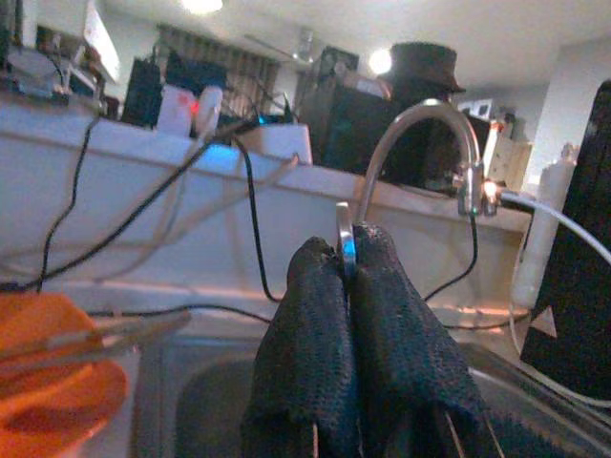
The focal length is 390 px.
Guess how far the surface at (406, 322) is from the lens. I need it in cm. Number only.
6.5
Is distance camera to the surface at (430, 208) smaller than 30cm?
Nope.
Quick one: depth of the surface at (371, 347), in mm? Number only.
65
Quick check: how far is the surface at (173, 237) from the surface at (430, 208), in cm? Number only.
38.1
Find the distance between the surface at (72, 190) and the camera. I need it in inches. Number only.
16.6
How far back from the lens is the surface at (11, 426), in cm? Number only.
28.0
